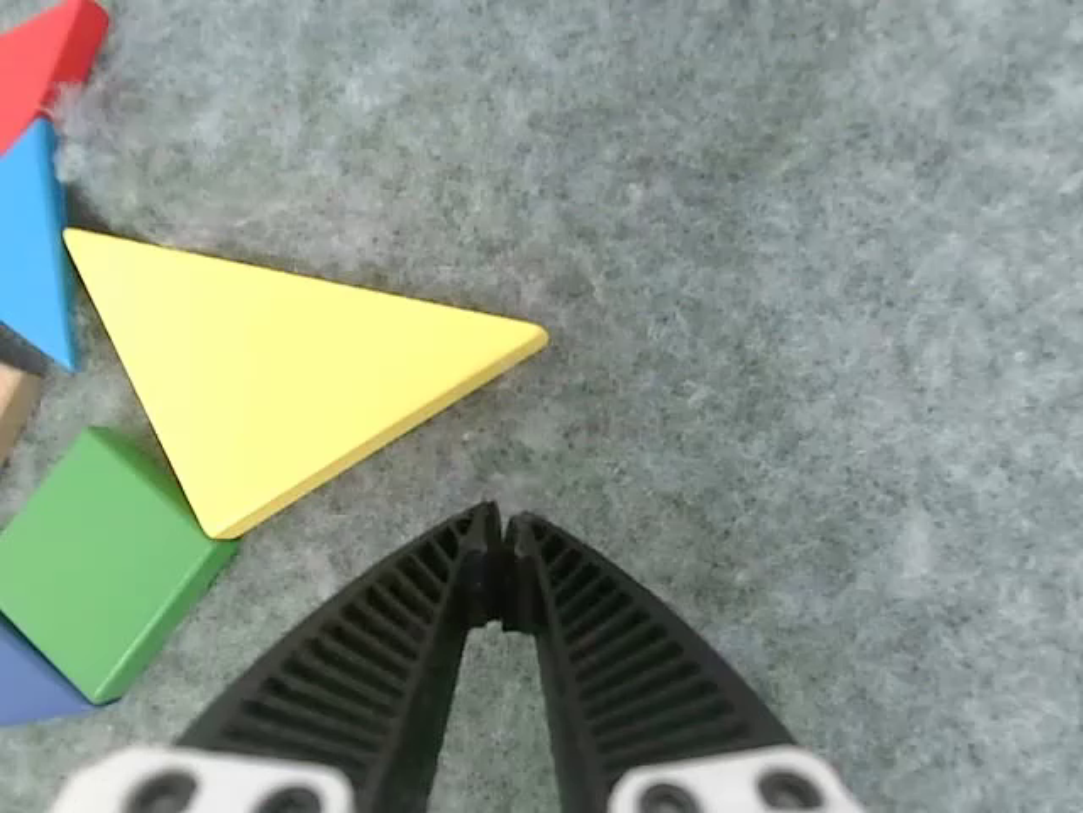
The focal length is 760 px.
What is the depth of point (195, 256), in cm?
14.1
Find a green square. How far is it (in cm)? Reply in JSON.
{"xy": [102, 568], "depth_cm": 13.5}
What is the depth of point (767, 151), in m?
0.143
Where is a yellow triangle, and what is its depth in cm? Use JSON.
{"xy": [288, 388], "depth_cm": 13.5}
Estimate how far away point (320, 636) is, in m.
0.095
